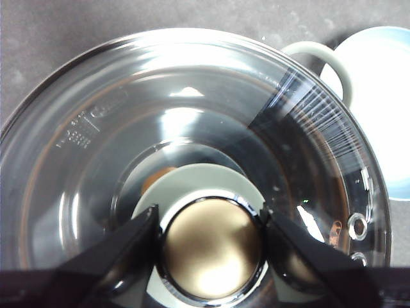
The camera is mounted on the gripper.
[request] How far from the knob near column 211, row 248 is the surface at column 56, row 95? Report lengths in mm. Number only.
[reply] 126
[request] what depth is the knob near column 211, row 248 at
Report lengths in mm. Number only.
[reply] 107
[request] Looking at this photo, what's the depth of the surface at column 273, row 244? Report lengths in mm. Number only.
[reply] 111
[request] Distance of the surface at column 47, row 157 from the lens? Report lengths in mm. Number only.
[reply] 171
